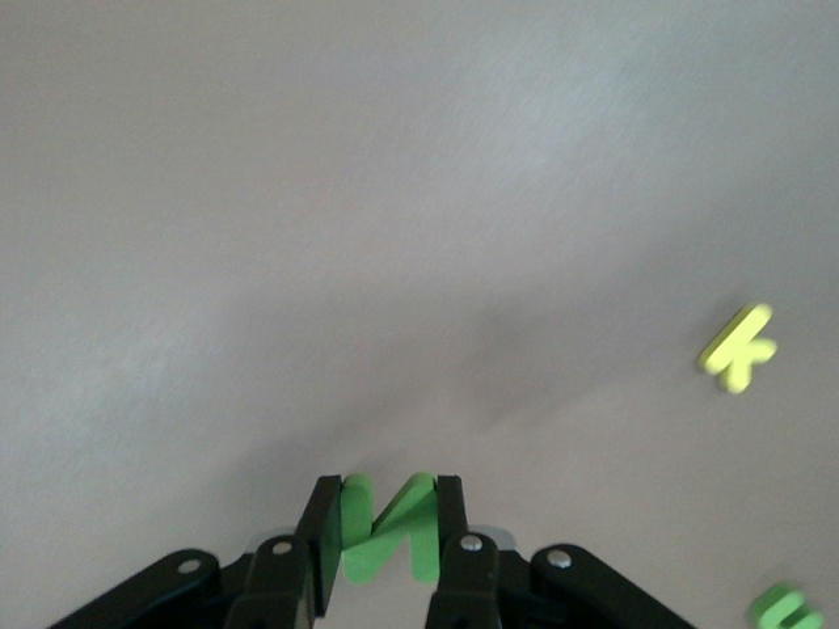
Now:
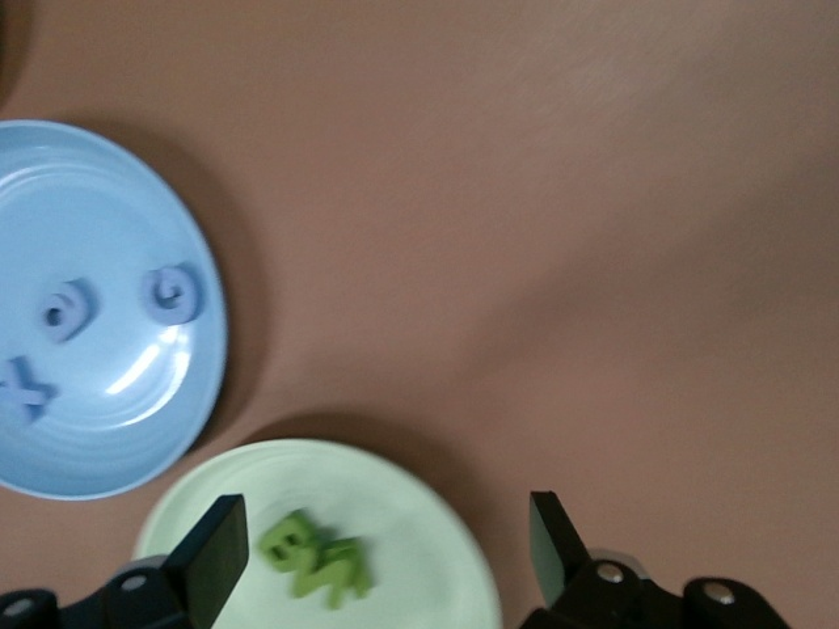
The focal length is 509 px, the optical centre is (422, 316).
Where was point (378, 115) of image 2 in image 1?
[92, 503]
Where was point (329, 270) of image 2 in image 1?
out of view
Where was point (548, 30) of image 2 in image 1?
[265, 452]
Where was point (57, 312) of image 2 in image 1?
out of view
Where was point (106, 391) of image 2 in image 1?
out of view
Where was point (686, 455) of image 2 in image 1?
out of view
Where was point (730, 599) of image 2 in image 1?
on the gripper
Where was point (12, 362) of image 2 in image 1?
out of view
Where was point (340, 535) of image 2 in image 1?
out of view
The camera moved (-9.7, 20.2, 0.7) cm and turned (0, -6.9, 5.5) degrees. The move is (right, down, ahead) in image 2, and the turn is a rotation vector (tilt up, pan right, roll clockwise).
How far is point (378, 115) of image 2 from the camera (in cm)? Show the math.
In image 1: (92, 503)
Lens distortion: small
With the camera's turn undone = (92, 503) rotated by (0, 6.9, -5.5) degrees = (191, 517)
Shift in y = 517 − 115 = 402 px
Pixels from centre = 517 − 316 = 201 px
Depth = (focal length × move down − pixels from centre × move ahead) ÷ shift = (509 × 20.2 − 201 × 0.7) ÷ 402 = (10281.8 − 140.7) ÷ 402 = 10141.1 ÷ 402 = 25.2 cm
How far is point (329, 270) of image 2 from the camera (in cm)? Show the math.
In image 1: out of view, so can't triangulate
Depth by eye ≈ 26.4 cm
